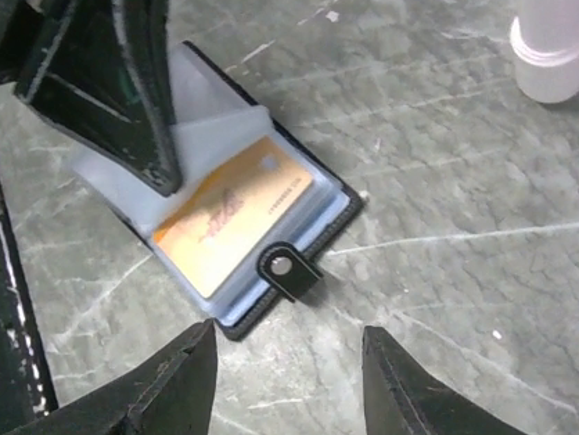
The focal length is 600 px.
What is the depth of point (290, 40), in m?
0.354
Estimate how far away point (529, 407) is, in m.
0.271
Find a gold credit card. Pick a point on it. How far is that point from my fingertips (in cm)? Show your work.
Where the fingertips would meet: pixel (285, 340), depth: about 14.9 cm
Gold credit card: pixel (209, 236), depth: about 32.5 cm
Ahead = object depth - fingertip depth = 32.5 - 14.9 = 17.6 cm
Right of the fingertips: about -4.8 cm
Down from the fingertips: about -3.4 cm
Distance = sqrt(ahead^2 + right^2 + down^2) = sqrt(17.6^2 + (-4.8)^2 + (-3.4)^2) = 18.6 cm
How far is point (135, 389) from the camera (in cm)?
9.9
